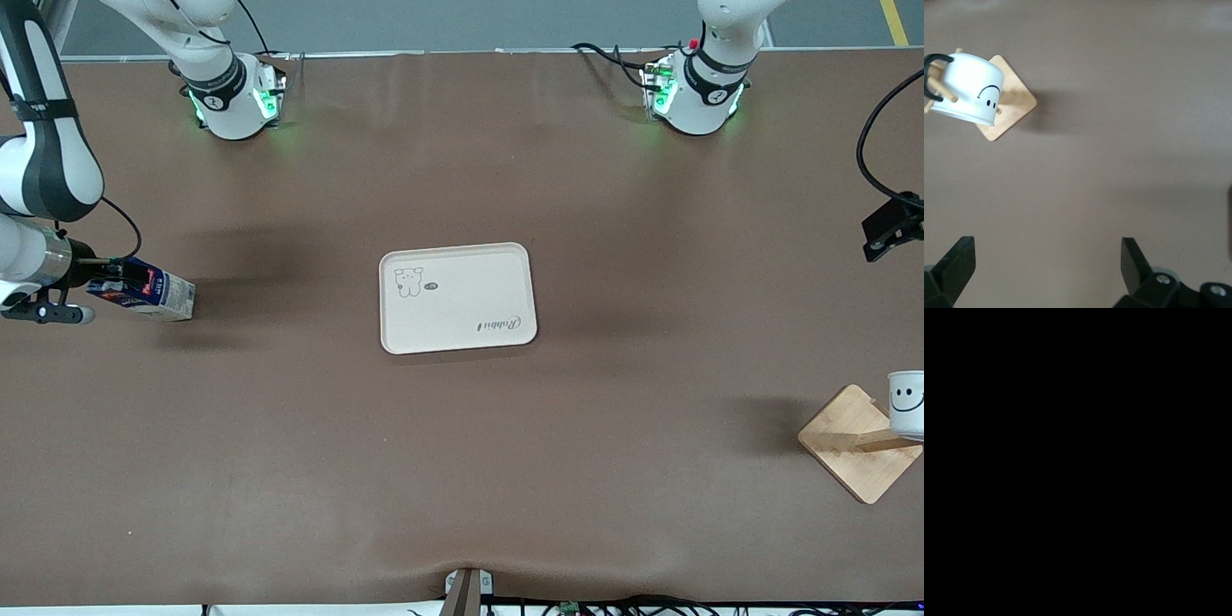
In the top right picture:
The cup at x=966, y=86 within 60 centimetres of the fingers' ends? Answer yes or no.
yes
